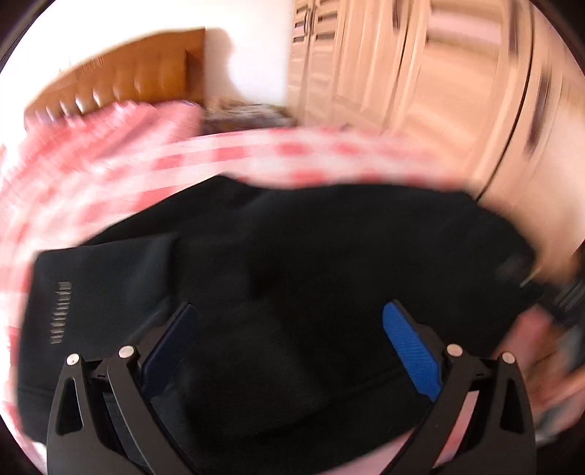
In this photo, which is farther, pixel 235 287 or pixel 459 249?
pixel 459 249

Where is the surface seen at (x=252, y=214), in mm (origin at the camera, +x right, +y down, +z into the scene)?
(-41, -30, 241)

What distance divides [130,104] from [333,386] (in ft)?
5.095

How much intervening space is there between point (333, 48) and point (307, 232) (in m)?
1.107

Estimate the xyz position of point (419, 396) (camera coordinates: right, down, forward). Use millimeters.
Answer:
(103, 123, 128)

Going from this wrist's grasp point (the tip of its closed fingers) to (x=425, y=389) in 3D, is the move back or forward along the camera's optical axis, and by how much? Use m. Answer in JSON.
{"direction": "back", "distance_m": 0.070}

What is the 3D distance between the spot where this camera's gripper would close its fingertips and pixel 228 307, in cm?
6.3

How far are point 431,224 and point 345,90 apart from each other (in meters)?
0.862

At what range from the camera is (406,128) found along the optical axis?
581 mm

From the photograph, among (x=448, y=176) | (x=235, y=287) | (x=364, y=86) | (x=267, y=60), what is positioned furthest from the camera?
(x=267, y=60)

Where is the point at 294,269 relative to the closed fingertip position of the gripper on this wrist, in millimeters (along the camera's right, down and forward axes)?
(4, -10, 75)

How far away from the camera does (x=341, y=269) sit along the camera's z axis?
0.212 m

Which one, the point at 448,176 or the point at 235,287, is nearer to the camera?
the point at 235,287

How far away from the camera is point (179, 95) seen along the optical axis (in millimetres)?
1162

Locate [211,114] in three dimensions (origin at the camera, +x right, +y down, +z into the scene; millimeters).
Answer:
(-517, -834, 1258)

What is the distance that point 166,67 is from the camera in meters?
0.987

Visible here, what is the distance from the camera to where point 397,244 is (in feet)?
0.785

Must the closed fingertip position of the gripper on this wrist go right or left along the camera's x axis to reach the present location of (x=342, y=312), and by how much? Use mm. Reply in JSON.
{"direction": "right", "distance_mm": 44}

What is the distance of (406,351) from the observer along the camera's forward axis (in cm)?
8.2

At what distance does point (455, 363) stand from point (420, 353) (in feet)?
0.057

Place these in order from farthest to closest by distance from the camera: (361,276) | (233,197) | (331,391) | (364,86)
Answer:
(364,86) > (233,197) > (361,276) > (331,391)

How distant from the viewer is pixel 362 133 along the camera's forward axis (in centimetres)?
53.9

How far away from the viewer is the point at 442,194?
31.0 cm

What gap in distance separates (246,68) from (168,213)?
1.675 metres

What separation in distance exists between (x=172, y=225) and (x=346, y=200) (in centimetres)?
20.4

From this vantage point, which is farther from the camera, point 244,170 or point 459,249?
point 244,170

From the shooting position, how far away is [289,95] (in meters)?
1.456
